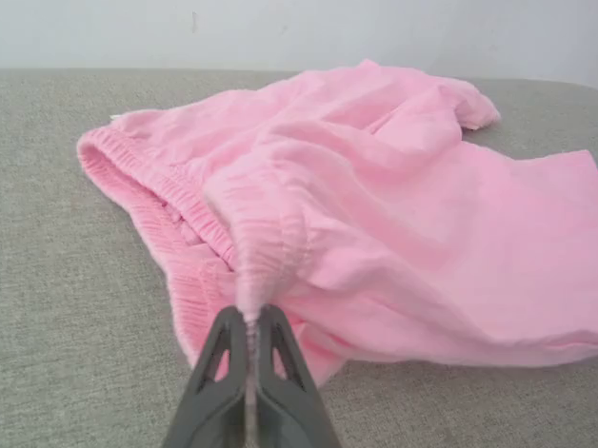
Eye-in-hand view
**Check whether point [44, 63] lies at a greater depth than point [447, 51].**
Nope

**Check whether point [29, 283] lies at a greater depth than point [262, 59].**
Nope

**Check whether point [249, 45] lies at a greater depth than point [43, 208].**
Yep

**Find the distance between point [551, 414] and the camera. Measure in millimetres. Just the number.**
196

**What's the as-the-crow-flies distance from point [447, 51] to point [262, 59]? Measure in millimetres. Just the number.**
283

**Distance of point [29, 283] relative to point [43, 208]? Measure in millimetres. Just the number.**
47

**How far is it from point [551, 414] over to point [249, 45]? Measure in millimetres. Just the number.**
508

